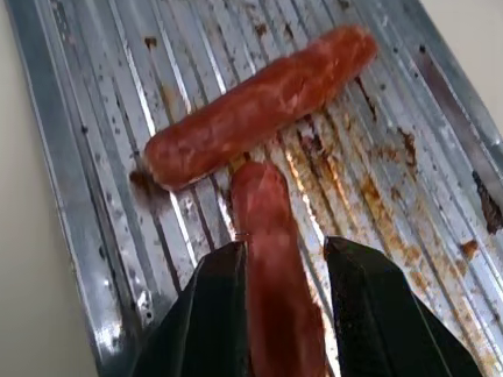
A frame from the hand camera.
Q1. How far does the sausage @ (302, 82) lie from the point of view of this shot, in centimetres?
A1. Maybe 13.8 centimetres.

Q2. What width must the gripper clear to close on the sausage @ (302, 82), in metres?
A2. 0.017 metres, roughly.

